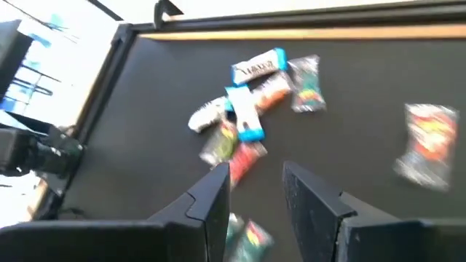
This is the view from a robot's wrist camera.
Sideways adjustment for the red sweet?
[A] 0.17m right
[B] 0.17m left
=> A
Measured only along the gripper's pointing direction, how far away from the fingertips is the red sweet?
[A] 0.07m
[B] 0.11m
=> B
